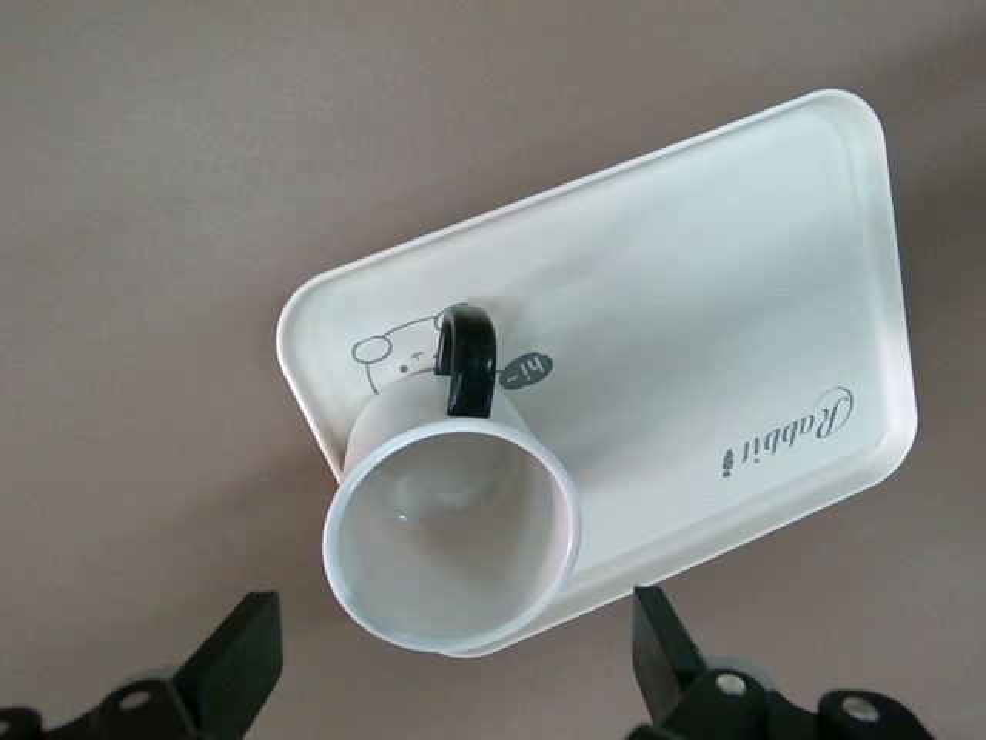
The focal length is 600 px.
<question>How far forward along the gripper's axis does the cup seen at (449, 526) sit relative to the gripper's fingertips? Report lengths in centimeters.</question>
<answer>I'd say 14.2 cm.</answer>
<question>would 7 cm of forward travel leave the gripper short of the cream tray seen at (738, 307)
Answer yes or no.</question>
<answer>Yes</answer>
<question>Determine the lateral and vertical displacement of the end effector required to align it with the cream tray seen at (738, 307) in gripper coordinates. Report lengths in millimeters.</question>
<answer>The in-plane displacement from the gripper axis to the cream tray seen at (738, 307) amounts to 136 mm to the right and 85 mm up.</answer>
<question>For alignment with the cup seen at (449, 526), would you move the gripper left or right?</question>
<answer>Left, judging by the image.</answer>
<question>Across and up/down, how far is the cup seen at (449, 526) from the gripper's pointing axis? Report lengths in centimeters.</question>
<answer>The sideways and vertical offset from the gripper's axis to the cup seen at (449, 526) is 1.5 cm to the left and 2.8 cm down.</answer>
